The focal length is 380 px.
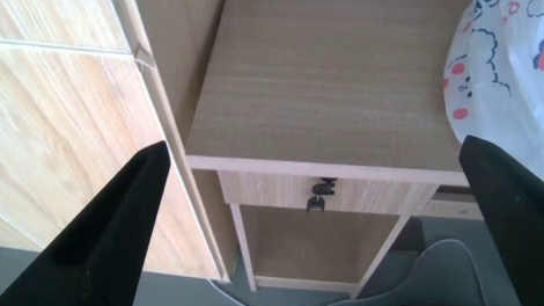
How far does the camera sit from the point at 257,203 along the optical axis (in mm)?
547

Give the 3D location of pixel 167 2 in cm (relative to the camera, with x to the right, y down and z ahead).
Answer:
(-11.3, -16.1, 42.5)

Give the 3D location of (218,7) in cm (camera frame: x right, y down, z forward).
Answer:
(-8.3, -22.2, 60.4)

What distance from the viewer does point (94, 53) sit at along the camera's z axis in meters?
0.38

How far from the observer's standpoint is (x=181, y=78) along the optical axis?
49.0 cm

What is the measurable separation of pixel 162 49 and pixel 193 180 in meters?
0.22

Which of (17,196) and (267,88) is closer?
(267,88)

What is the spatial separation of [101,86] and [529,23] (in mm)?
432

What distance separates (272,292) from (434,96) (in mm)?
715

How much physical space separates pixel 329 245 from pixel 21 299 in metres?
0.95

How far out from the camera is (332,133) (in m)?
0.46

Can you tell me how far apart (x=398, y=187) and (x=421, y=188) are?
0.03 m

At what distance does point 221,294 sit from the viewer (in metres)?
1.01

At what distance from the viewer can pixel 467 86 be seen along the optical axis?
1.438 ft

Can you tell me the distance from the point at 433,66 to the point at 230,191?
32.4cm

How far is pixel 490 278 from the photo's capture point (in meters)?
1.03

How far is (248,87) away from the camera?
503 millimetres

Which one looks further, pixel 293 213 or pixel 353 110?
pixel 293 213

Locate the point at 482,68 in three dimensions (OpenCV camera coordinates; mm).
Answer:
(227, -91, 422)

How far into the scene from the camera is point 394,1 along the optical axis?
2.019ft

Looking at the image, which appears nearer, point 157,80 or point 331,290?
point 157,80

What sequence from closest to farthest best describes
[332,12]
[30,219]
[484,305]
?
[332,12]
[30,219]
[484,305]

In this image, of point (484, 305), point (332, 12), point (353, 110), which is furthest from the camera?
point (484, 305)
